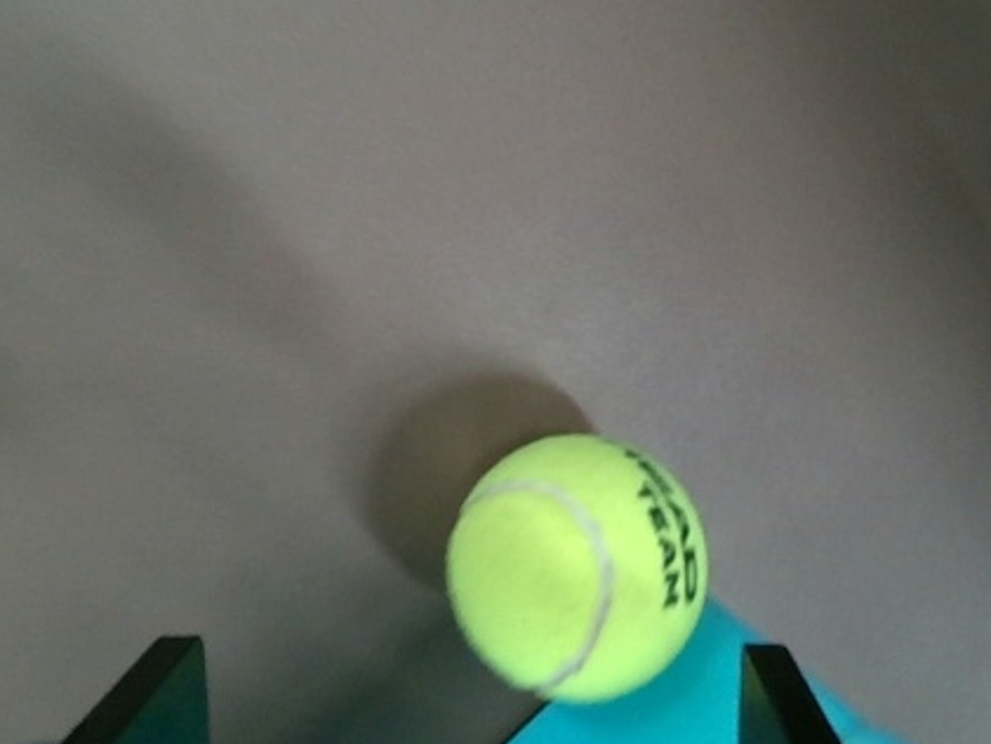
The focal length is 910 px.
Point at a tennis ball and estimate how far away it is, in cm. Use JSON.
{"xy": [577, 549], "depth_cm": 21.5}
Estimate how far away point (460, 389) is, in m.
0.255
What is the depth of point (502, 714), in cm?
28.7
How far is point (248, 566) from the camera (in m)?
0.246
